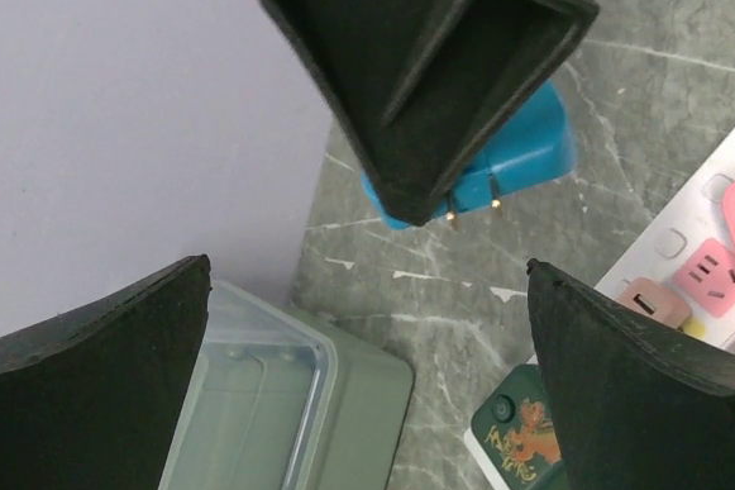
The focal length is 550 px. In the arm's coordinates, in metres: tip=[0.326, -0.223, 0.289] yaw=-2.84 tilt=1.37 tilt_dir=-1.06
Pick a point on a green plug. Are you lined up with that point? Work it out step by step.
Green plug: pixel (519, 447)
Going straight down, the gripper lands at: (704, 360)
Offset right in the picture ~ -0.076 m
Offset up in the picture ~ -0.048 m
Picture right, in the arm's axes = (cos(yaw), sin(yaw)) = (cos(-2.84), sin(-2.84)) = (-0.955, -0.297)
Picture up, in the arm's axes = (-sin(yaw), cos(yaw)) = (0.297, -0.955)
Move = offset right * picture right + offset up * picture up = -0.076 * (-0.955, -0.297) + (-0.048) * (0.297, -0.955) = (0.058, 0.068) m
Target = tip + move = (0.326, -0.223) + (0.058, 0.068) = (0.384, -0.155) m
Length of the move = sqrt(0.058**2 + 0.068**2) = 0.089 m
Lined up (within 0.02 m)? 0.089 >= 0.02, so no
